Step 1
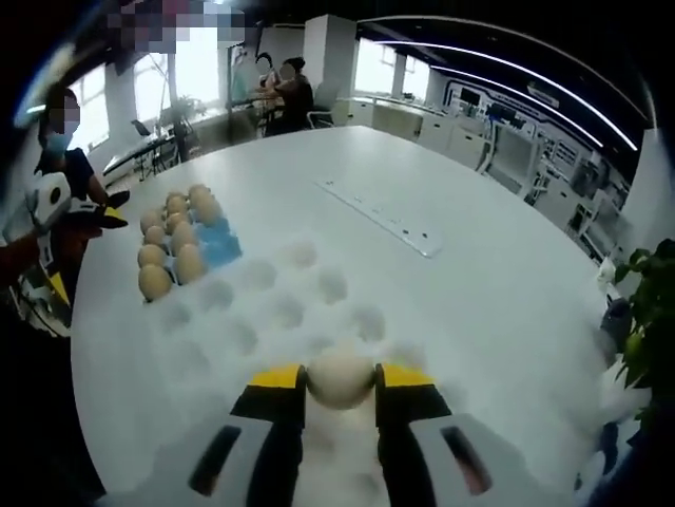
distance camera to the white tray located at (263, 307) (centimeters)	20.1
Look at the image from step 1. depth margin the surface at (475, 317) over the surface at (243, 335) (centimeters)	6.2
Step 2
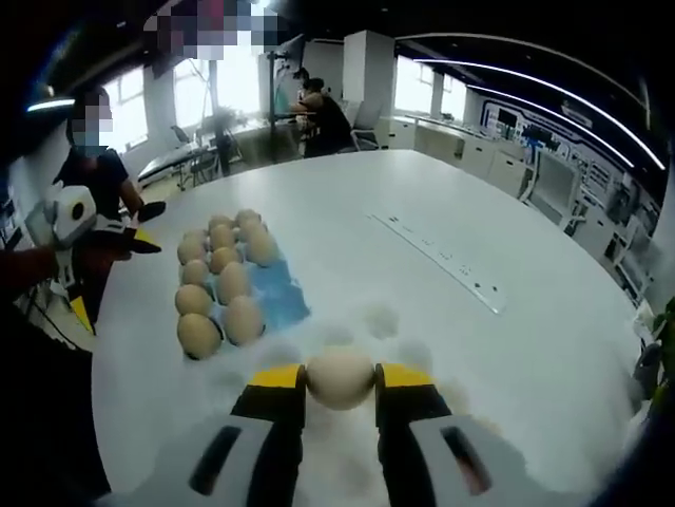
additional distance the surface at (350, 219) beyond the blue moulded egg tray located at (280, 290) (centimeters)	18.1
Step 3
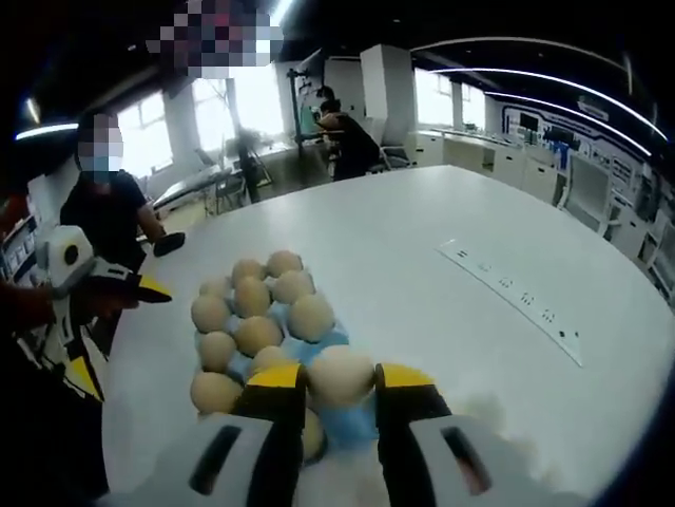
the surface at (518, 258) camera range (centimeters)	29.4
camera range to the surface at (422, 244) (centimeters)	35.0
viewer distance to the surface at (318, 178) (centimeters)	199.9
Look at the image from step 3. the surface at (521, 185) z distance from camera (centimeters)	165.0
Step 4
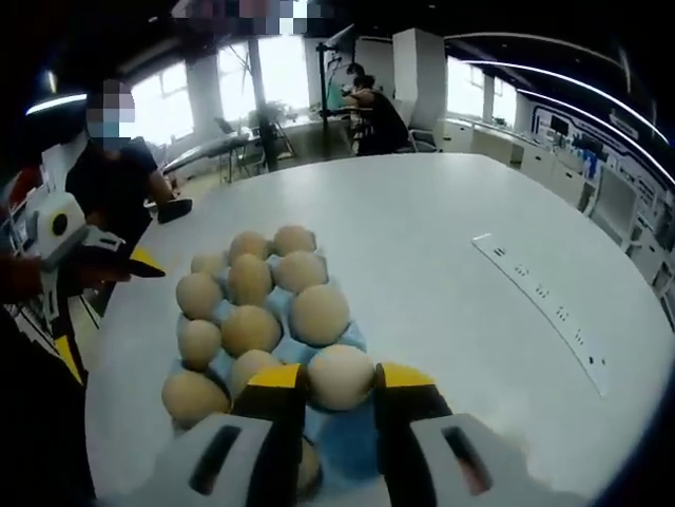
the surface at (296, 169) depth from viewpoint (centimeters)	55.1
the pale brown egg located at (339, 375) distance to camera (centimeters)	9.9
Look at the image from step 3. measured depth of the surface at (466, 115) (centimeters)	425.5
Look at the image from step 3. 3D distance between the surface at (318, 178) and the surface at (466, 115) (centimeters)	522.4
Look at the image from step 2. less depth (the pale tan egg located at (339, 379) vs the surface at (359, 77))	pale tan egg located at (339, 379)
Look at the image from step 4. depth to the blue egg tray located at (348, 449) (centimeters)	8.9
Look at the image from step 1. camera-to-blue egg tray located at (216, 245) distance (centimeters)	24.8
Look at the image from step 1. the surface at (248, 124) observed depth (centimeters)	172.1
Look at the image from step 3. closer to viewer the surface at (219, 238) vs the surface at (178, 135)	surface at (219, 238)
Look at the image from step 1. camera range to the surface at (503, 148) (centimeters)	121.0
